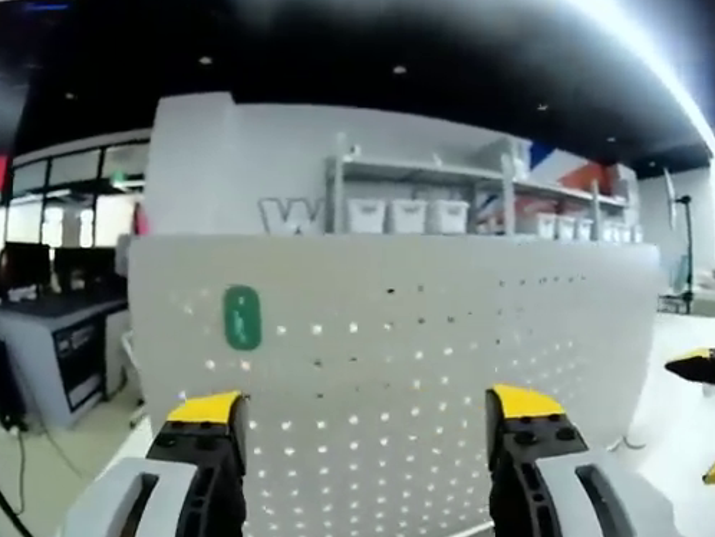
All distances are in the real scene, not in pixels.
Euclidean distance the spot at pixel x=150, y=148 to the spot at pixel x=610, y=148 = 18.4 feet
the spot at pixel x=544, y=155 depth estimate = 10.8 feet
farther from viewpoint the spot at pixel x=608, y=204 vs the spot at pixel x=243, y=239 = the spot at pixel x=608, y=204
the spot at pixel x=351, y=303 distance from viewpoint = 0.7 feet
